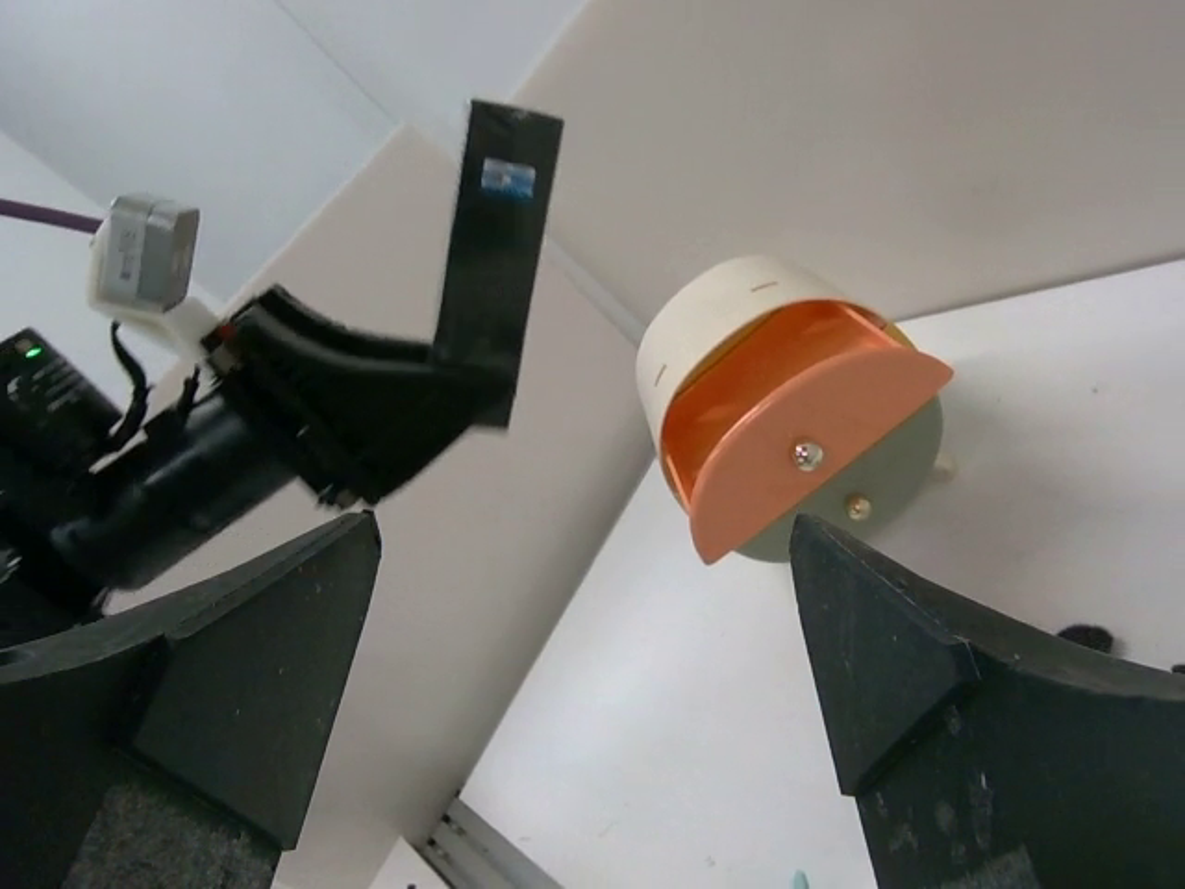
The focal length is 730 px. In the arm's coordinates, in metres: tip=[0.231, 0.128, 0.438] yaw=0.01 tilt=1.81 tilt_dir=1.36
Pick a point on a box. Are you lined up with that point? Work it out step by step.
Box: pixel (797, 417)
Spot straight below the gripper: below the picture
Offset right in the picture ≈ -0.001 m
Offset up in the picture ≈ 0.301 m
Picture right, in the arm's axes = (cos(yaw), sin(yaw)) = (cos(0.01), sin(0.01)) = (1.000, 0.010)
Picture up, in the arm's axes = (-sin(yaw), cos(yaw)) = (-0.010, 1.000)
Move = offset right * picture right + offset up * picture up = -0.001 * (1.000, 0.010) + 0.301 * (-0.010, 1.000) = (-0.004, 0.301) m
New position = tip + move = (0.231, 0.128) + (-0.004, 0.301) = (0.227, 0.429) m
Length of the move = sqrt((-0.004)^2 + 0.301^2) = 0.301 m
Lined up (within 0.02 m)? 0.301 >= 0.02, so no
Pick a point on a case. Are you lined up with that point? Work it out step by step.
Case: pixel (497, 223)
Spot straight below the gripper: below the picture
Offset right in the picture ≈ -0.028 m
Offset up in the picture ≈ 0.209 m
Picture right, in the arm's axes = (cos(yaw), sin(yaw)) = (cos(0.01), sin(0.01)) = (1.000, 0.010)
Picture up, in the arm's axes = (-sin(yaw), cos(yaw)) = (-0.010, 1.000)
Move = offset right * picture right + offset up * picture up = -0.028 * (1.000, 0.010) + 0.209 * (-0.010, 1.000) = (-0.030, 0.209) m
New position = tip + move = (0.231, 0.128) + (-0.030, 0.209) = (0.201, 0.337) m
Length of the move = sqrt((-0.030)^2 + 0.209^2) = 0.211 m
Lined up (within 0.02 m)? 0.211 >= 0.02, so no
